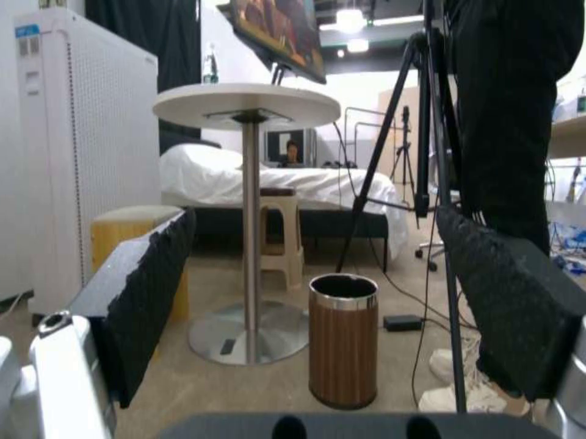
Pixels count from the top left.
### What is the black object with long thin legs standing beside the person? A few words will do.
A tripod

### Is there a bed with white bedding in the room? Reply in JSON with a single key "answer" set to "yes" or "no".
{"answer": "yes"}

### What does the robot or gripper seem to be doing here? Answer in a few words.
Possibly approaching the bin

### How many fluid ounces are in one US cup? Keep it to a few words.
8 fluid ounces

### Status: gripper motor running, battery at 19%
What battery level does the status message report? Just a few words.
19%

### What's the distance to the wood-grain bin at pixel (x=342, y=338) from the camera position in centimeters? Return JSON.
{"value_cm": 80.9}

